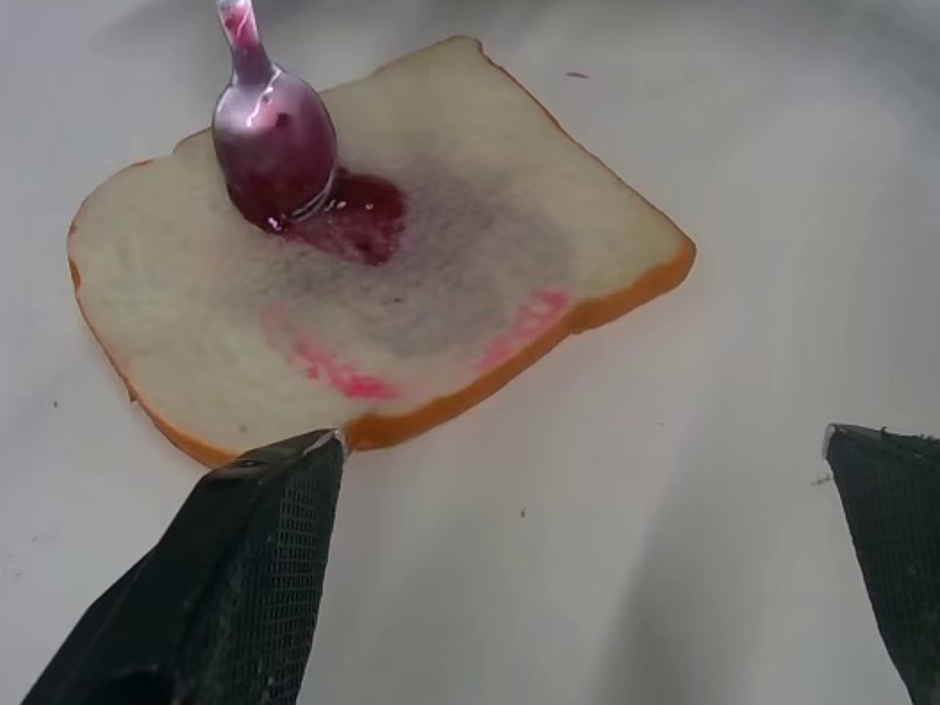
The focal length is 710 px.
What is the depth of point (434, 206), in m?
0.178
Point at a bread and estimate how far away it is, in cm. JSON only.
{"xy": [250, 338], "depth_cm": 15.2}
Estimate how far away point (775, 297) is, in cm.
19.1
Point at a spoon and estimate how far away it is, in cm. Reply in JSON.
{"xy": [273, 132], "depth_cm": 16.0}
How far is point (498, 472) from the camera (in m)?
0.153
